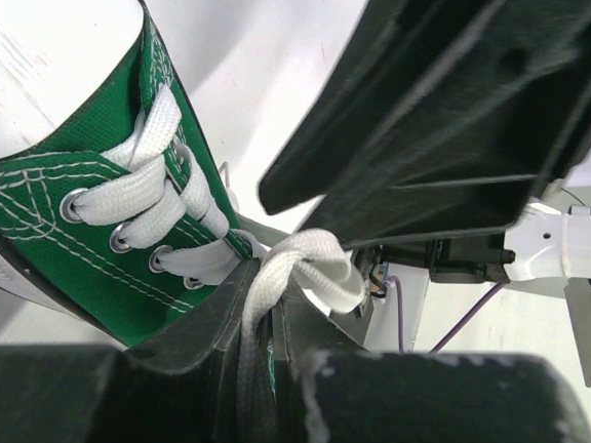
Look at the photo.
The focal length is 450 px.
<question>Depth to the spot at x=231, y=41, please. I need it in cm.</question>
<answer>22.7 centimetres</answer>
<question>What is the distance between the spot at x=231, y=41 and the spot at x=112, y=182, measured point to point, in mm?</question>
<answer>145 millimetres</answer>
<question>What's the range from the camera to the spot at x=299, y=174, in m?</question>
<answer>0.158 metres</answer>
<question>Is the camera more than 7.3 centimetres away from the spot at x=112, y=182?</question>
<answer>Yep</answer>
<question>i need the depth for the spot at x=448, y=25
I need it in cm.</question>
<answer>14.6 centimetres</answer>
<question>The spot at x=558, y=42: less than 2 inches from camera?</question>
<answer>Nope</answer>
